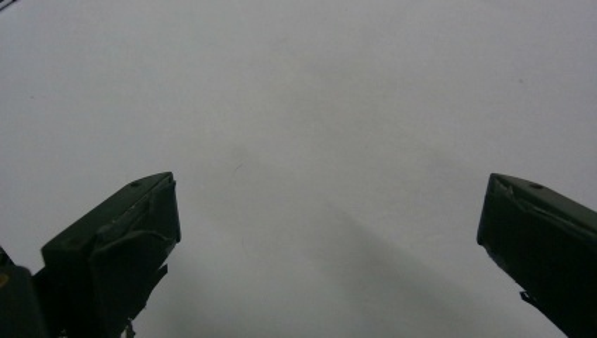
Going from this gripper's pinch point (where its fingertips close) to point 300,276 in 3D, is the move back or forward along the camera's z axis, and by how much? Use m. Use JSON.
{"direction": "forward", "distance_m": 0.027}

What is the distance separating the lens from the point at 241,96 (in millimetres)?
185

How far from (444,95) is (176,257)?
0.167m

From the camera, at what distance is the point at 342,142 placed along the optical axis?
0.544 feet

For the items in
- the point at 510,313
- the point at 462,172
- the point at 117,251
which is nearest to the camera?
the point at 117,251

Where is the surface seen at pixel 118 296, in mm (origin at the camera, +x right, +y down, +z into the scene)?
(-38, 27, 64)

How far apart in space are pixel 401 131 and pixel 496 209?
9.1 cm

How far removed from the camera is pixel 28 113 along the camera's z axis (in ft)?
0.640

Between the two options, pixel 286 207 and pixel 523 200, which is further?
pixel 286 207

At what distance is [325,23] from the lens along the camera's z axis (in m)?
0.204

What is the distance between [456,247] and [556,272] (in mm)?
78

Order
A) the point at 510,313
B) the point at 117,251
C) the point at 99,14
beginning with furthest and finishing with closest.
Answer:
the point at 99,14
the point at 510,313
the point at 117,251

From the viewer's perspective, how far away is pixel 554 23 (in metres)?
0.186

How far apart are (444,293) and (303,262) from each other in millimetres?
63

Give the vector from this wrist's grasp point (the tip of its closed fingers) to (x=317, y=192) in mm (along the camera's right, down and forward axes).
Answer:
(1, 5, 43)

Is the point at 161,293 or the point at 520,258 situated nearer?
the point at 520,258

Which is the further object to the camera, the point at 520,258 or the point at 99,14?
the point at 99,14

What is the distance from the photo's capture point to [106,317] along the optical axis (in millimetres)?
60

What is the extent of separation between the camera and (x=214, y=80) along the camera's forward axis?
19.1cm

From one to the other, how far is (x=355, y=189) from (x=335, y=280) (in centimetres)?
4.5

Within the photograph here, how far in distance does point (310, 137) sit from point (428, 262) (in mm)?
85

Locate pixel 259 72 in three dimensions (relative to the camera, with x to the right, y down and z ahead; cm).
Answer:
(-2.4, -6.0, 19.1)

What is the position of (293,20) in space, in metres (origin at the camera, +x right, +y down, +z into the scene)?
(-0.003, -0.101, 0.207)

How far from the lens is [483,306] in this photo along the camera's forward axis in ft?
0.421

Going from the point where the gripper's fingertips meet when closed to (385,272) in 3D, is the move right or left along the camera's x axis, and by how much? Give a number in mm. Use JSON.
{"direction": "right", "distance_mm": 30}

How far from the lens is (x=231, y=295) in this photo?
0.139 m

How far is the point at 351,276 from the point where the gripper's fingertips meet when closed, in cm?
5.2
